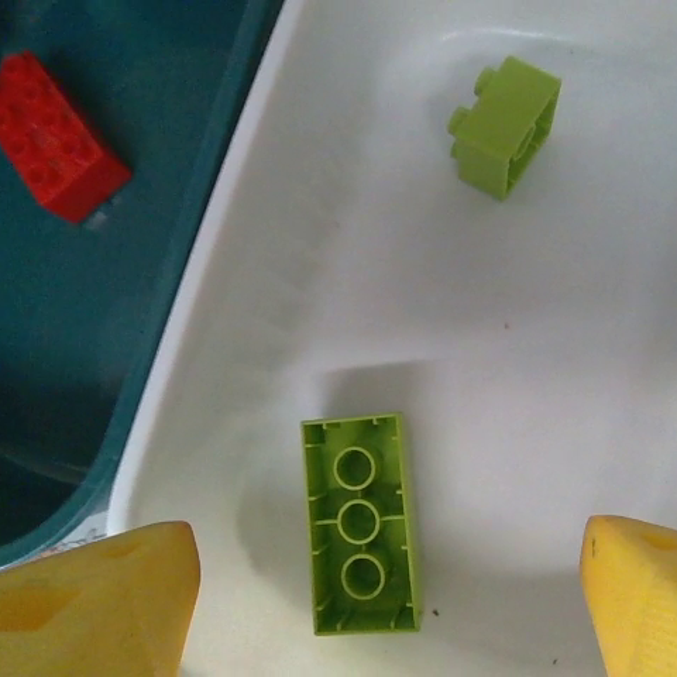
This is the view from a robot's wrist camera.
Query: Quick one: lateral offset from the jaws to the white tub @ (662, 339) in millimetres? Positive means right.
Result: +92
